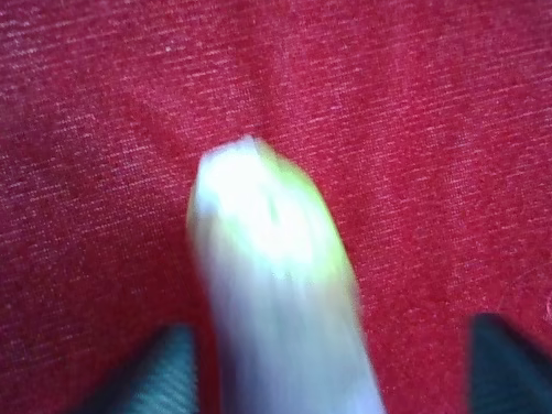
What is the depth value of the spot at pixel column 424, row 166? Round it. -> 18 cm or so.
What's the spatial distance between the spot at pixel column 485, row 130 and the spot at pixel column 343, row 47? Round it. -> Around 5 cm, point to point.
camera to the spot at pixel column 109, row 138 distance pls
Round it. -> Roughly 17 cm.
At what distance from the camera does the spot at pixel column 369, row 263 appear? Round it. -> Estimated at 18 cm.
